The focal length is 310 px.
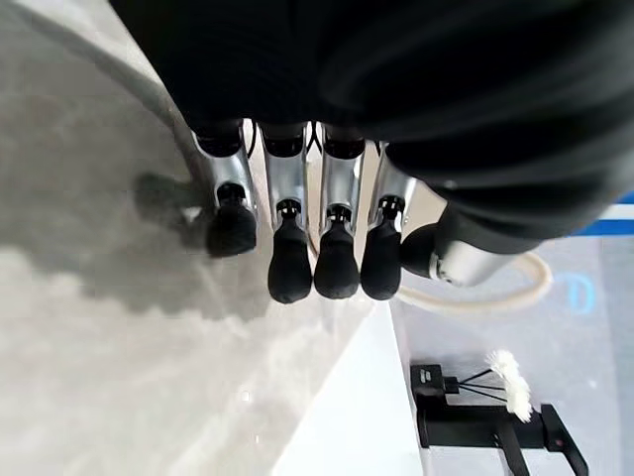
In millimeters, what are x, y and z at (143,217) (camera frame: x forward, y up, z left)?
(92, 12, 54)

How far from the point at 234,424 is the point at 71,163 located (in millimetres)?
96

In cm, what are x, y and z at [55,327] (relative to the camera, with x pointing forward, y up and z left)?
(7.2, -1.7, 6.4)

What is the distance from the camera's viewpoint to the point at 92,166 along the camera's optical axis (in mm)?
82

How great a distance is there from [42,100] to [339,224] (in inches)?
4.06

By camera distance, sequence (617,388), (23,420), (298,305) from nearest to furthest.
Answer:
(23,420), (298,305), (617,388)

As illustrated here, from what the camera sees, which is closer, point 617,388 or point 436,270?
point 436,270

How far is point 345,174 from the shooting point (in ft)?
0.418

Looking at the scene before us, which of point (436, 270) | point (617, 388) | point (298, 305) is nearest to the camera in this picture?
point (436, 270)

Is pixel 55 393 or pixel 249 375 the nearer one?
pixel 55 393

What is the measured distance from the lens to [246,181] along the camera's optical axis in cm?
11.9

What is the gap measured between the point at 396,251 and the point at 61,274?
0.361 feet

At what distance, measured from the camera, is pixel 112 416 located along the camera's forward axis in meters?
0.079

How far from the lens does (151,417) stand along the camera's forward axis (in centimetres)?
8.5

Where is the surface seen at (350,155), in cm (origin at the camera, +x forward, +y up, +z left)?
(12.0, 4.0, -1.0)

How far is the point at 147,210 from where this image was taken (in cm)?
9.4

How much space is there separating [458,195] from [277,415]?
0.383 ft

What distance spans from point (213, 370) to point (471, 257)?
0.092 meters

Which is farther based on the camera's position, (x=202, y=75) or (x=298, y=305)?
(x=298, y=305)

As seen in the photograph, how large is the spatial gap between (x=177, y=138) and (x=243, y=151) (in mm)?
23

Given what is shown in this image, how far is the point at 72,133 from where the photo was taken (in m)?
0.078

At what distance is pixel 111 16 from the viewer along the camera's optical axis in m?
0.096

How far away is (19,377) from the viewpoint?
6.8 centimetres
